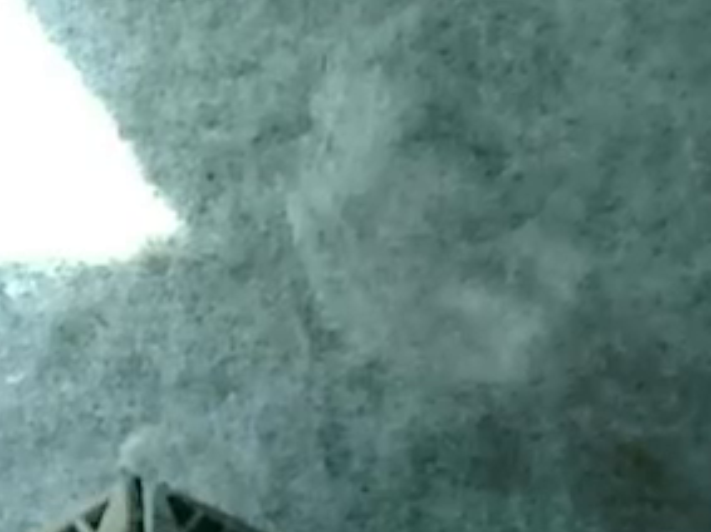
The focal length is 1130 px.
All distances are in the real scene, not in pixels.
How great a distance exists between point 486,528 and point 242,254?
0.05 meters

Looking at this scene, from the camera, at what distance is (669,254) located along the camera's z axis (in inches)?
5.50

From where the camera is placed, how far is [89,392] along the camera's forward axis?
15.3 cm

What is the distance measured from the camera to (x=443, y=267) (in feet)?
0.48

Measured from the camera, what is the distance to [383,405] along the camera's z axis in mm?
144

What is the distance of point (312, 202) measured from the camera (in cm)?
15.2

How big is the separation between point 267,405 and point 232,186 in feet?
0.10

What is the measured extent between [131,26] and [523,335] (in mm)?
72

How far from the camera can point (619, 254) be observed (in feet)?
0.46

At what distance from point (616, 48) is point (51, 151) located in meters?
0.08

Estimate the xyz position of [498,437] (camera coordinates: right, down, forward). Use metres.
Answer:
(0.017, 0.021, 0.139)

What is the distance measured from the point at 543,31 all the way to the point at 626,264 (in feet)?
0.11

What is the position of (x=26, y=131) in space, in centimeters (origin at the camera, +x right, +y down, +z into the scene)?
(-4.8, -2.0, 16.5)

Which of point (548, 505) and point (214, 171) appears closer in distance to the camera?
point (548, 505)

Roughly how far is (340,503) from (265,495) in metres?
0.01

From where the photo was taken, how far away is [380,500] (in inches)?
5.54

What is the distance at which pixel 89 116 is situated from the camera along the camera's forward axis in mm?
163

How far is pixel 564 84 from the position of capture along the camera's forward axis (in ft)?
0.48

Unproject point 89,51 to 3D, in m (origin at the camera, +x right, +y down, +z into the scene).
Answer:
(-0.039, -0.031, 0.166)
